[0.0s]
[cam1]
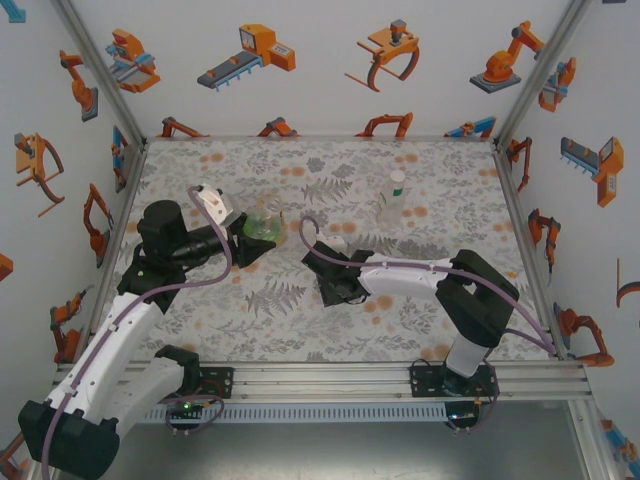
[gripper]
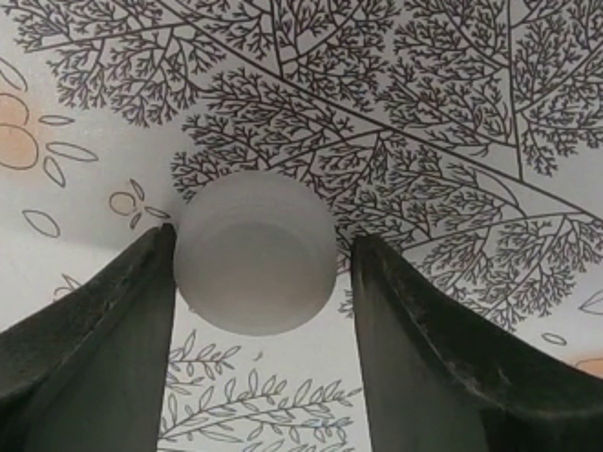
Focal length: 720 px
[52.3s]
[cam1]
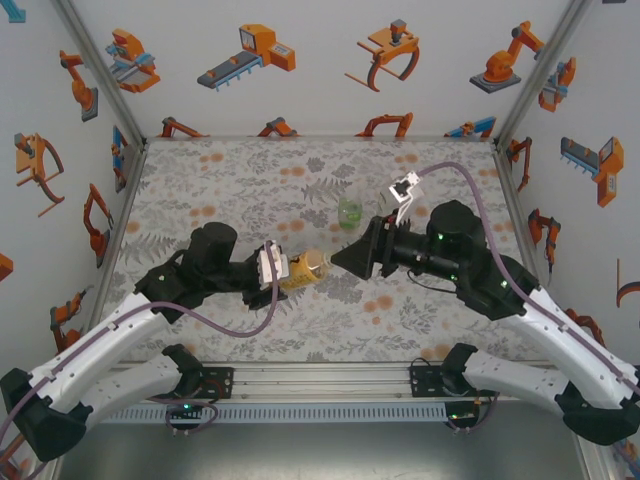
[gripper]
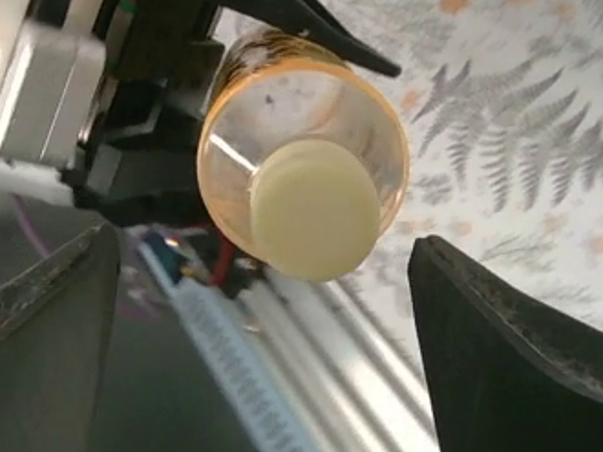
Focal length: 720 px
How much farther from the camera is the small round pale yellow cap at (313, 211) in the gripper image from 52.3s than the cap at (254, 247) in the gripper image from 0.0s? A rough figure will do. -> 3 cm
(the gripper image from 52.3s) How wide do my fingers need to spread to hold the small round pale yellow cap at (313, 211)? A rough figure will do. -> 3 cm
